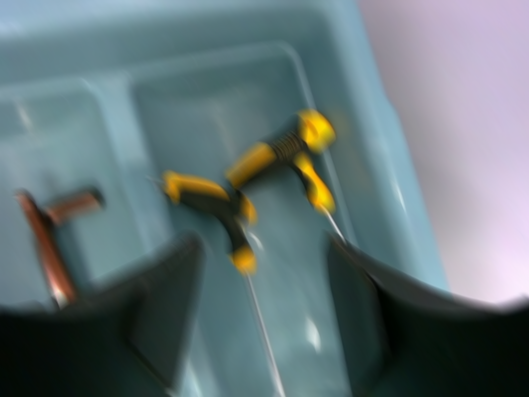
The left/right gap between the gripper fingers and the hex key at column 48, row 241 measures 12.8 cm to the left.
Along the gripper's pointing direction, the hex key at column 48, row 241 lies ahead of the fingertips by 2.4 cm.
